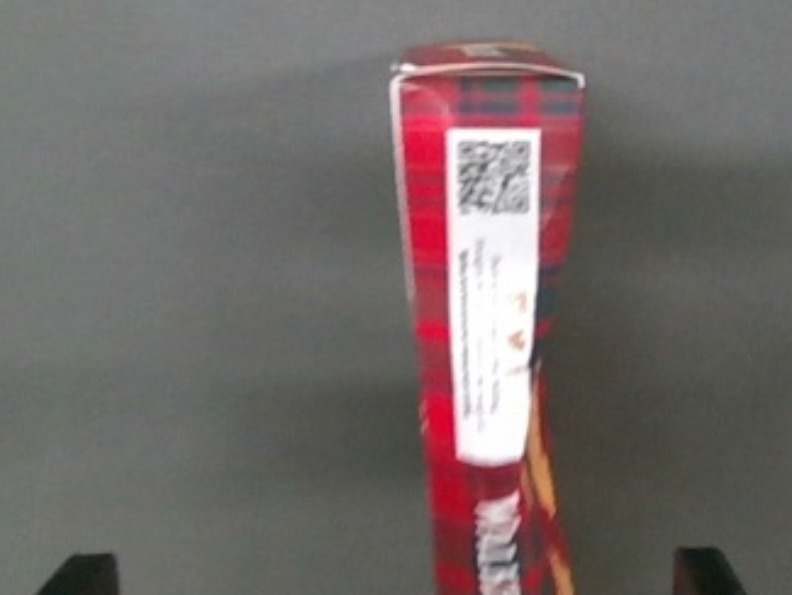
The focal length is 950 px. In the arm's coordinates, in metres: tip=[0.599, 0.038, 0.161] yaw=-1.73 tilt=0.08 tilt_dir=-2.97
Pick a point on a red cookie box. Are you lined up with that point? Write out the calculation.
Red cookie box: at (500, 462)
Spot straight below the gripper: (408, 301)
Offset right in the picture ≈ 0.022 m
Offset up in the picture ≈ -0.005 m
Picture right, in the arm's axes = (cos(yaw), sin(yaw)) = (cos(-1.73), sin(-1.73)) = (-0.159, -0.987)
Picture up, in the arm's axes = (-sin(yaw), cos(yaw)) = (0.987, -0.159)
Move = offset right × picture right + offset up × picture up = 0.022 × (-0.159, -0.987) + (-0.005) × (0.987, -0.159) = (-0.008, -0.021) m
Target = tip + move = (0.599, 0.038) + (-0.008, -0.021) = (0.591, 0.017) m
Length of the move = √((-0.008)² + (-0.021)²) = 0.022 m
Lined up (within 0.02 m)? 0.022 ≥ 0.02, so no
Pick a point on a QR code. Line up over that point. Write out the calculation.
QR code: at (493, 176)
Spot straight below the gripper: (408, 301)
Offset right in the picture ≈ 0.021 m
Offset up in the picture ≈ 0.058 m
Picture right, in the arm's axes = (cos(yaw), sin(yaw)) = (cos(-1.73), sin(-1.73)) = (-0.159, -0.987)
Picture up, in the arm's axes = (-sin(yaw), cos(yaw)) = (0.987, -0.159)
Move = offset right × picture right + offset up × picture up = 0.021 × (-0.159, -0.987) + 0.058 × (0.987, -0.159) = (0.054, -0.030) m
Target = tip + move = (0.599, 0.038) + (0.054, -0.030) = (0.653, 0.008) m
Length of the move = √(0.054² + (-0.030)²) = 0.062 m
Lined up before moving (within 0.02 m)? 0.062 ≥ 0.02, so no
